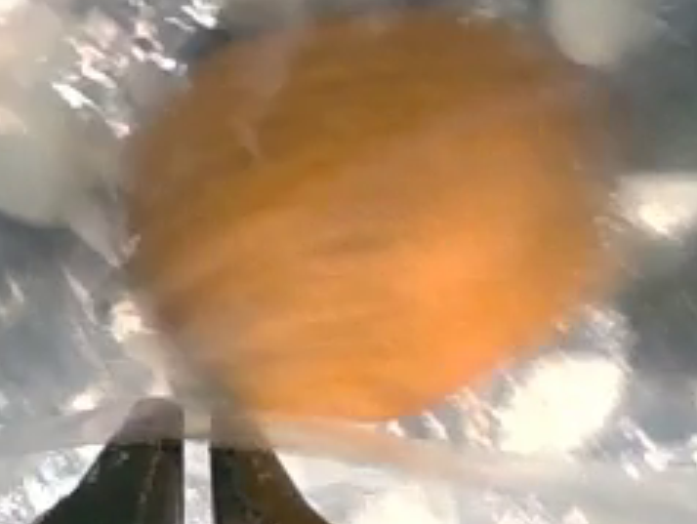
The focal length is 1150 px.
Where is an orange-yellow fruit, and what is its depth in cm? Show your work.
Pixel: (370, 194)
Endpoints: (356, 18), (380, 416)
Size in the image = sqrt((380 - 356)^2 + (416 - 18)^2) = 399 px
Real size ≈ 5.4 cm
Depth = focal length * real size / size in the image = 1150 * 5.4 / 399 = 15.6 cm
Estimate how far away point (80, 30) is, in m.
0.154
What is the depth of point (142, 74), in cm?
15.9
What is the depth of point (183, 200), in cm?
14.9
